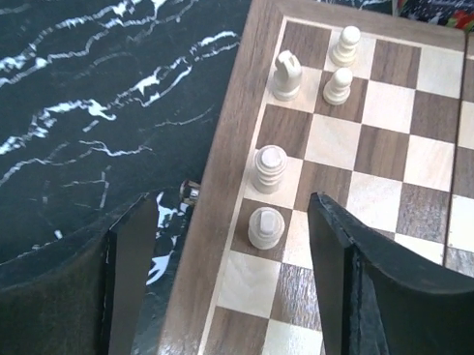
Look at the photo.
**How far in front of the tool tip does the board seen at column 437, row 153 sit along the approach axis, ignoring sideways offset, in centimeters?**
7.8 cm

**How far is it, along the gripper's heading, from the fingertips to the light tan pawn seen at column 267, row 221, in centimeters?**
3.0 cm

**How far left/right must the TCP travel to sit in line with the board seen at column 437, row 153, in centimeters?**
right 12.1 cm

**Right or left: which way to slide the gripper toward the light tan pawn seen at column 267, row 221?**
right

